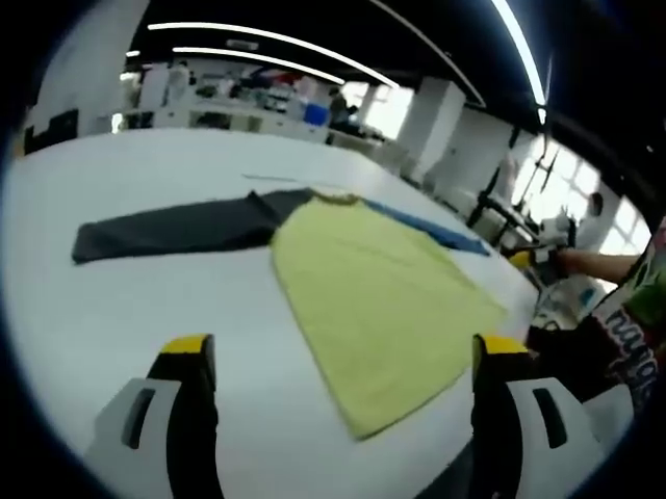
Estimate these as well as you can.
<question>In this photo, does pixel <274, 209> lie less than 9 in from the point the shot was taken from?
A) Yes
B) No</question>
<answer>B</answer>
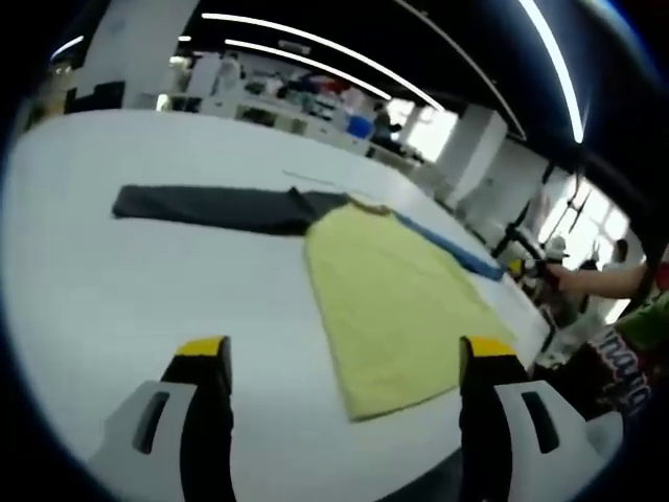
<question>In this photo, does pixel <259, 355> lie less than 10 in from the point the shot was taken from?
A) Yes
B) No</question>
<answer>A</answer>
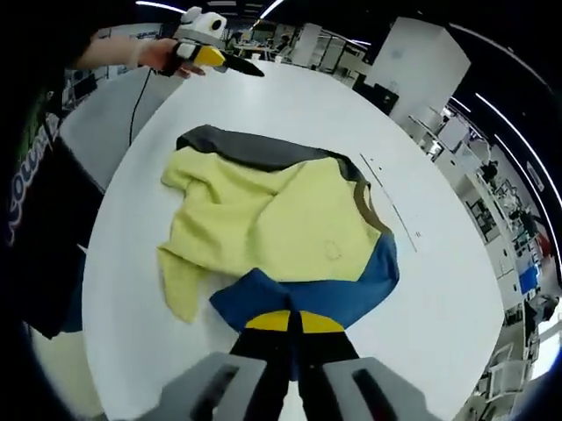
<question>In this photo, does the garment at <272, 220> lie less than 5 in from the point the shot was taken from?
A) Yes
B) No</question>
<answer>B</answer>
